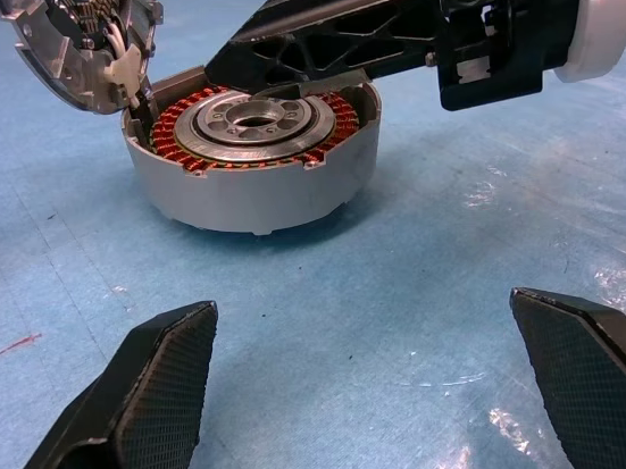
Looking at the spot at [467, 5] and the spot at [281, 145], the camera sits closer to the spot at [467, 5].
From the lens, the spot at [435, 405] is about 0.113 metres away.
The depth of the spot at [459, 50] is 0.115 metres.
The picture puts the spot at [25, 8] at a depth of 0.116 metres.
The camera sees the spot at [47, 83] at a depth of 0.129 metres.
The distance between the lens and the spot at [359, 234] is 0.165 metres.
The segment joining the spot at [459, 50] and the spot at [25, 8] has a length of 0.112 metres.
